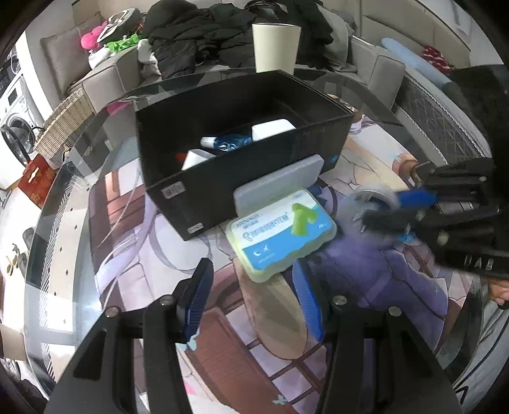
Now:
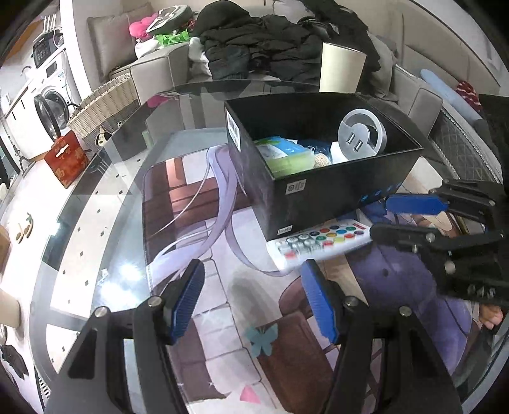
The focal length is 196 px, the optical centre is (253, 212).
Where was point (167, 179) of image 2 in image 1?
[106, 193]
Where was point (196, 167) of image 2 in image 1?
[128, 177]
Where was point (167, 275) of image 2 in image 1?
[109, 282]
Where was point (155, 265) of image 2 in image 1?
[100, 274]
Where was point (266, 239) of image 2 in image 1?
[183, 239]
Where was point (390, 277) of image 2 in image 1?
[325, 264]
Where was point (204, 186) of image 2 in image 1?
[134, 194]
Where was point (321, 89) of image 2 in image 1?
[257, 71]
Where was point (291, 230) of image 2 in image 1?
[203, 227]
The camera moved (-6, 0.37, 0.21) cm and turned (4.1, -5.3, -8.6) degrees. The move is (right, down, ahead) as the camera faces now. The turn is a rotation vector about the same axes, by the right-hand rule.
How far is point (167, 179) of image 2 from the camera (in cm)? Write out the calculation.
Match in image 1: (106, 193)
Lens distortion: too large to triangulate
Depth by eye: about 20.6 cm
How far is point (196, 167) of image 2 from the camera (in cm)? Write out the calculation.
Match in image 1: (128, 177)
Lens distortion: too large to triangulate
Depth by eye: about 21.6 cm
